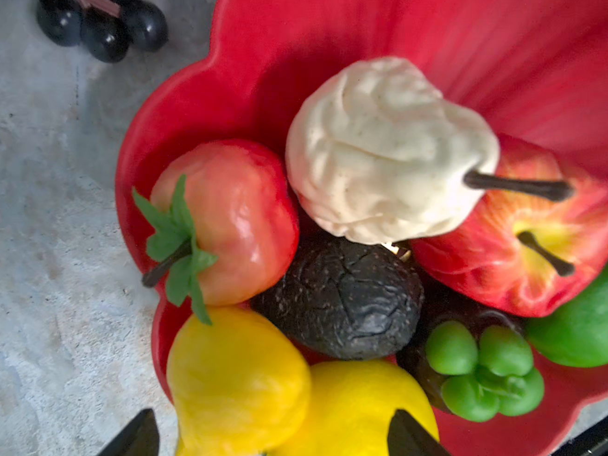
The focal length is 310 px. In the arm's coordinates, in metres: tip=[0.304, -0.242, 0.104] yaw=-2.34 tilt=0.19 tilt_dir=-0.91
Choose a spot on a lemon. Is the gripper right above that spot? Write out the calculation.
Lemon: pixel (237, 369)
Spot straight below the gripper: (272, 383)
Error right in the picture ≈ -0.013 m
Error up in the picture ≈ 0.006 m
Picture right, in the arm's axes = (cos(yaw), sin(yaw)) = (cos(-2.34), sin(-2.34)) = (-0.696, -0.718)
Picture up, in the arm's axes = (-sin(yaw), cos(yaw)) = (0.718, -0.696)
Move = error right × picture right + error up × picture up = -0.013 × (-0.696, -0.718) + 0.006 × (0.718, -0.696) = (0.013, 0.005) m
Target = tip + move = (0.304, -0.242) + (0.013, 0.005) = (0.317, -0.237) m
Distance to move = √(0.013² + 0.005²) = 0.014 m
Lined up (within 0.02 m)? 0.014 < 0.02, so yes
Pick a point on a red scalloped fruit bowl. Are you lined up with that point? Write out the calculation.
Red scalloped fruit bowl: pixel (564, 46)
Spot straight below the gripper: (272, 383)
Error right in the picture ≈ 0.123 m
Error up in the picture ≈ 0.112 m
Picture right, in the arm's axes = (cos(yaw), sin(yaw)) = (cos(-2.34), sin(-2.34)) = (-0.696, -0.718)
Picture up, in the arm's axes = (-sin(yaw), cos(yaw)) = (0.718, -0.696)
Move = error right × picture right + error up × picture up = 0.123 × (-0.696, -0.718) + 0.112 × (0.718, -0.696) = (-0.005, -0.166) m
Target = tip + move = (0.304, -0.242) + (-0.005, -0.166) = (0.299, -0.408) m
Distance to move = √((-0.005)² + (-0.166)²) = 0.166 m
Lined up (within 0.02 m)? 0.166 ≥ 0.02, so no
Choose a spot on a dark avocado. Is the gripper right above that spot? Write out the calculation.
Dark avocado: pixel (345, 299)
Spot straight below the gripper: (272, 383)
Error right in the picture ≈ 0.031 m
Error up in the picture ≈ 0.017 m
Picture right, in the arm's axes = (cos(yaw), sin(yaw)) = (cos(-2.34), sin(-2.34)) = (-0.696, -0.718)
Picture up, in the arm's axes = (-sin(yaw), cos(yaw)) = (0.718, -0.696)
Move = error right × picture right + error up × picture up = 0.031 × (-0.696, -0.718) + 0.017 × (0.718, -0.696) = (-0.009, -0.034) m
Target = tip + move = (0.304, -0.242) + (-0.009, -0.034) = (0.295, -0.276) m
Distance to move = √((-0.009)² + (-0.034)²) = 0.035 m
Lined up (within 0.02 m)? 0.035 ≥ 0.02, so no
